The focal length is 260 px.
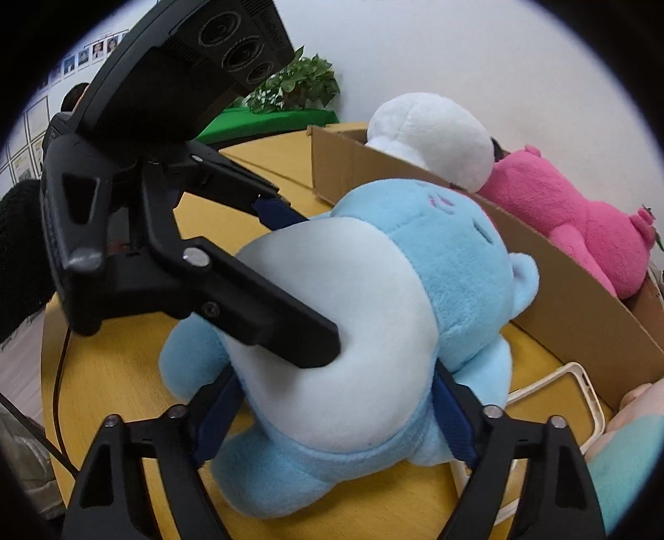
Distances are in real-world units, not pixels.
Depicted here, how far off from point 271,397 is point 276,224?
4.06 inches

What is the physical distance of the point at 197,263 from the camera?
0.058 meters

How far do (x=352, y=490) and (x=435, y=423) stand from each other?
5.8cm

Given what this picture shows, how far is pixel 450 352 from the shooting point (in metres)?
0.102

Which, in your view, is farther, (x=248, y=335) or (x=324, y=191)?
(x=324, y=191)

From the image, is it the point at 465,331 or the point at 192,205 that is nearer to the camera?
the point at 465,331

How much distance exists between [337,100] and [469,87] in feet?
2.257

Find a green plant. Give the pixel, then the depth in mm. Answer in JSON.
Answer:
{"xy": [299, 83], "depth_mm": 905}

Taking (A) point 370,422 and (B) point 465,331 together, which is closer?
(A) point 370,422

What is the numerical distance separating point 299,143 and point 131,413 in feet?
1.945

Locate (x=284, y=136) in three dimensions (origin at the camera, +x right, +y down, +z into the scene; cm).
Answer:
(-13.2, -39.9, 58.2)

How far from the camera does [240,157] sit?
0.455m

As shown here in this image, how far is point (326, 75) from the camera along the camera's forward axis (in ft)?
2.991

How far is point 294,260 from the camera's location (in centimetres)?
9.6

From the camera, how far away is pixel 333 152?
245 mm

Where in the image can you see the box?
(581,299)

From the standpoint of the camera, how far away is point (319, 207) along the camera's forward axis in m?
0.299

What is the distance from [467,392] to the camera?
0.082 meters

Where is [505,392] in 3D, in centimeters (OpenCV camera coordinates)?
(8.4, 5.2, 9.7)
